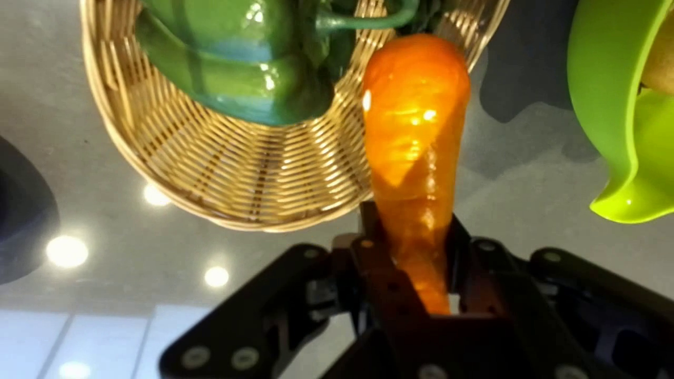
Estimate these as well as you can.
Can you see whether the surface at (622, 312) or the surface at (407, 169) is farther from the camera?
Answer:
the surface at (407, 169)
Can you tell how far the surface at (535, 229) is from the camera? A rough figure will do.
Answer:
~13 in
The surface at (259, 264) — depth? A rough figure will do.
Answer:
~12 in
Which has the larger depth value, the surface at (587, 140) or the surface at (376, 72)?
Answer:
the surface at (587, 140)
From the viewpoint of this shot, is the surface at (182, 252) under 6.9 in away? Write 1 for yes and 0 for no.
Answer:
0
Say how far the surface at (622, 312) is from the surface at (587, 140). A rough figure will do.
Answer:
~9 in
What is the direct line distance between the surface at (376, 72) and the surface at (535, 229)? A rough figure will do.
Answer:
~10 in
